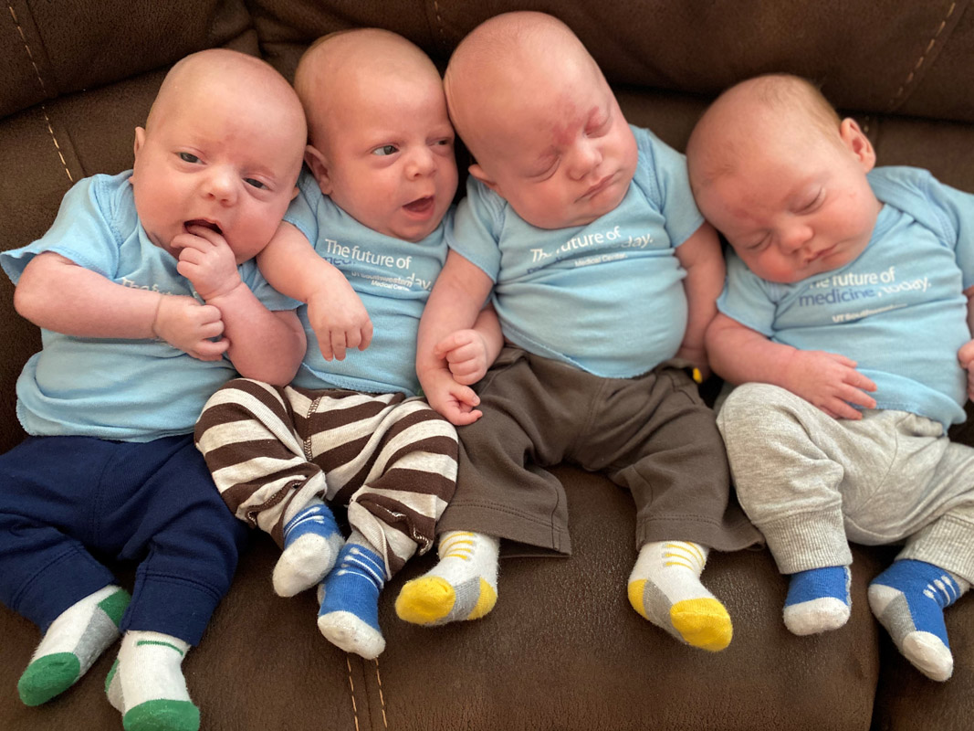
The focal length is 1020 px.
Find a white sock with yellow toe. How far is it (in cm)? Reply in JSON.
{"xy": [679, 595], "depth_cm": 65.1}
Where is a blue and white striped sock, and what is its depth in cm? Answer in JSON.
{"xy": [353, 599], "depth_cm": 65.4}
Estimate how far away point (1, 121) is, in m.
0.76
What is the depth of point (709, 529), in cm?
69.9
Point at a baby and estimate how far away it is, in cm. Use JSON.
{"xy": [571, 334], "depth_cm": 78.8}
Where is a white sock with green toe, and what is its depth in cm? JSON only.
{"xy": [73, 644], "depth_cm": 64.7}
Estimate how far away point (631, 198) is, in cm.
80.0
